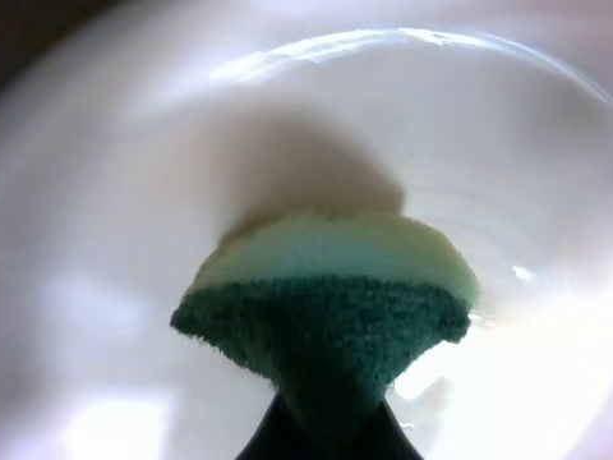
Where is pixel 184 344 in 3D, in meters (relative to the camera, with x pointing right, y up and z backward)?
(-0.026, -0.024, -0.089)

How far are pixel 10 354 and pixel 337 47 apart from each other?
0.284 ft

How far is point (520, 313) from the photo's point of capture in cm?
10.5

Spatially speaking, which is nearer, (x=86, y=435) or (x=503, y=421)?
(x=86, y=435)

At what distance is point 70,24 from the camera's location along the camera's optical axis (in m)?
0.07

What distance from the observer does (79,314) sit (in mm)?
82

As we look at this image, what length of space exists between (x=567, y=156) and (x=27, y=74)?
11.0cm

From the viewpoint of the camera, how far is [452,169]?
8.8cm

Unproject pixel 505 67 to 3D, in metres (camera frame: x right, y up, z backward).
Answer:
(0.041, 0.034, -0.083)

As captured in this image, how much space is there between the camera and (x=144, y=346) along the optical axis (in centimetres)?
8.7

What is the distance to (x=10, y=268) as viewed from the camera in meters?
0.08

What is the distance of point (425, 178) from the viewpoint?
0.287 feet

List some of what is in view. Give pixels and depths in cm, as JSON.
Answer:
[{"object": "green sponge", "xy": [328, 318], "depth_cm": 6.9}]

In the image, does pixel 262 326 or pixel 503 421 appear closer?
pixel 262 326

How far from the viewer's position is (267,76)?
75mm

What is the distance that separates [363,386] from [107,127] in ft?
0.20

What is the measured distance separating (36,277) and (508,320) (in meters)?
0.11
